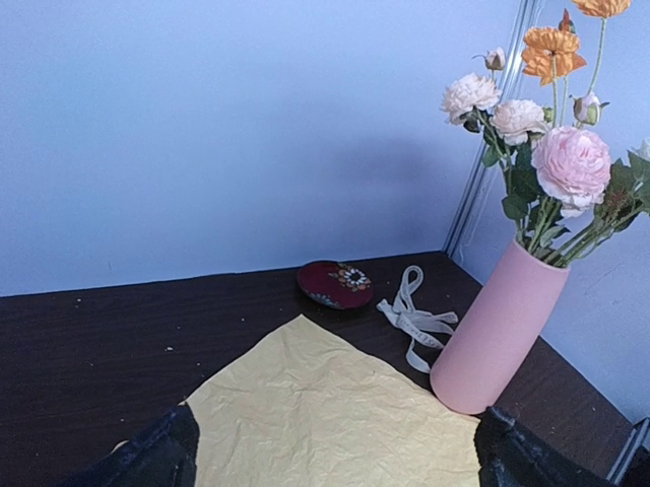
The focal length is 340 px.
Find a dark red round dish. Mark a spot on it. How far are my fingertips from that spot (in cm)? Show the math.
Where the fingertips would meet: pixel (337, 430), depth ~ 9.3 cm
Dark red round dish: pixel (337, 284), depth ~ 70.0 cm
Ahead = object depth - fingertip depth = 70.0 - 9.3 = 60.7 cm
Right of the fingertips ~ 0.7 cm
Down from the fingertips ~ 1.1 cm
Straight-line distance = sqrt(ahead**2 + right**2 + down**2) = sqrt(60.7**2 + 0.7**2 + 1.1**2) = 60.7 cm
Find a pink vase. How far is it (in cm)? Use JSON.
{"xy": [500, 329], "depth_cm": 39.6}
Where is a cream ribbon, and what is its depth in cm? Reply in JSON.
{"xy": [413, 322], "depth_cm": 62.8}
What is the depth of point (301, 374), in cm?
48.4
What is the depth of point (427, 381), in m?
0.518
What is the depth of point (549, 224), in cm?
33.9
